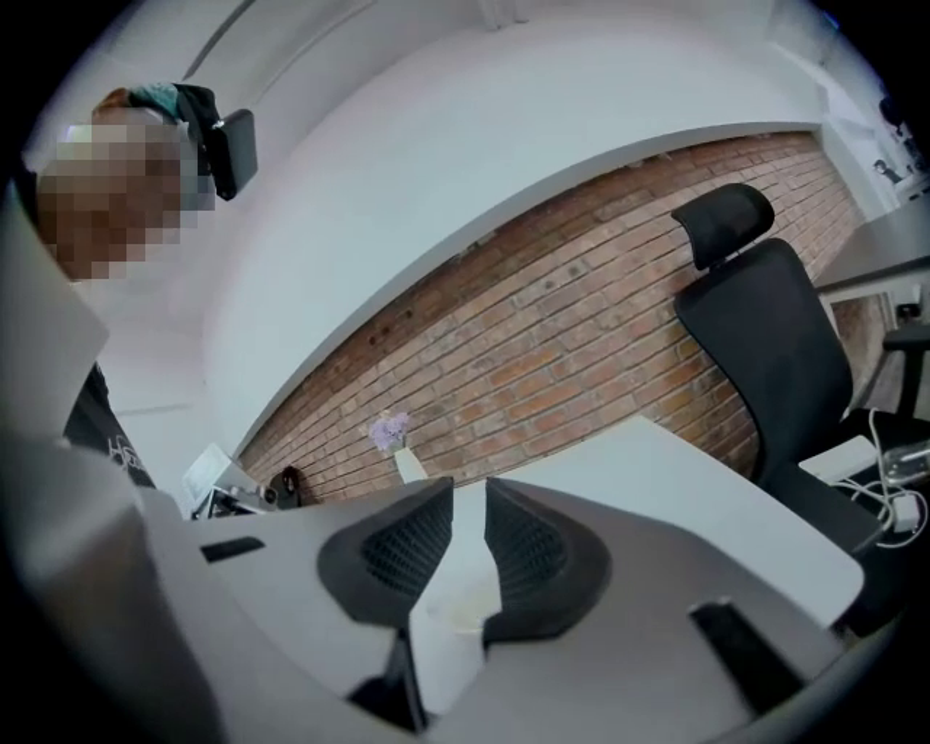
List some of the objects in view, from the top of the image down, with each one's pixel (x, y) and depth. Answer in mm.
1. purple flower: [387, 432]; 638 mm
2. white vase: [409, 467]; 670 mm

